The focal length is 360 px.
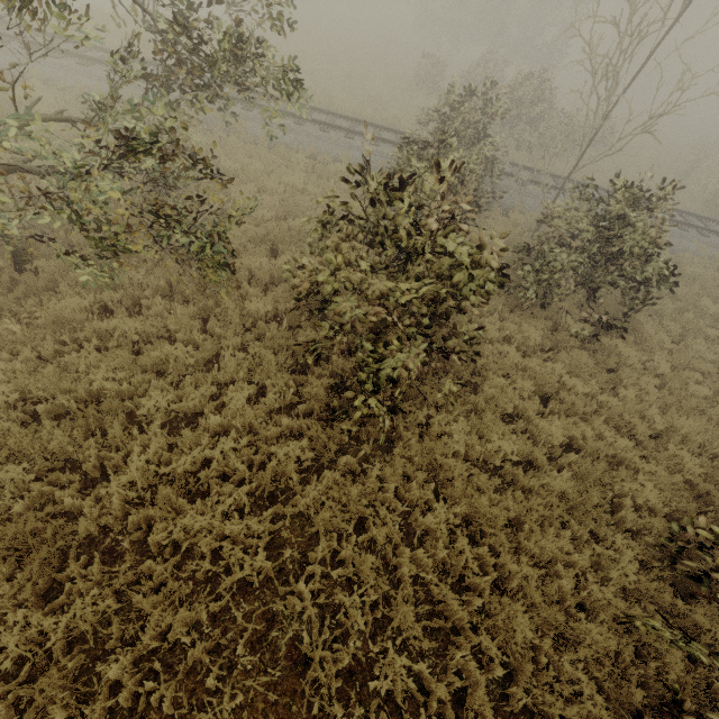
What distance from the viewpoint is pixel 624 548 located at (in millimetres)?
5199

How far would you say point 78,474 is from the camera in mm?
4691

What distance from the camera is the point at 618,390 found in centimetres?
788

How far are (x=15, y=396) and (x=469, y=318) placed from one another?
340 inches

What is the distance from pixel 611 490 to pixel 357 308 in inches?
224

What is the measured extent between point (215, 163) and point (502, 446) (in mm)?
11348

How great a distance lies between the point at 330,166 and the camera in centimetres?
1207

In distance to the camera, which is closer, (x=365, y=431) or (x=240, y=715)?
(x=240, y=715)

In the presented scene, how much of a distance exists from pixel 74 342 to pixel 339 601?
19.4 feet

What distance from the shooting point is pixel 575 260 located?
27.2ft

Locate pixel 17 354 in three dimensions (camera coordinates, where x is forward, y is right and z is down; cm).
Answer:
(573, -546, -8)

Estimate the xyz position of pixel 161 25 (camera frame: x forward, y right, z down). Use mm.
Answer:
(4816, -2657, -4478)

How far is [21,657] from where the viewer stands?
12.0ft

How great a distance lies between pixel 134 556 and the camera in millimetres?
4320

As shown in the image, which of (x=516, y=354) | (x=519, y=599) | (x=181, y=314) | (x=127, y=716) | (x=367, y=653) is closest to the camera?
(x=127, y=716)

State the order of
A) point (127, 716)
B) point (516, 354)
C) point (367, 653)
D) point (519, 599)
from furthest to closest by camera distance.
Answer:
point (516, 354)
point (519, 599)
point (367, 653)
point (127, 716)

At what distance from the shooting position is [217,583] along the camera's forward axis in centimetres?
441

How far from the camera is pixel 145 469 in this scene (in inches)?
188

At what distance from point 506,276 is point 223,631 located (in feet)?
20.2

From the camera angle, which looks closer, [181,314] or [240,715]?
[240,715]

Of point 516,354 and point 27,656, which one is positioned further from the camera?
point 516,354

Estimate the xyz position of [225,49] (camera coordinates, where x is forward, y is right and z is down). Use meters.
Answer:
(4.77, -1.78, -4.11)
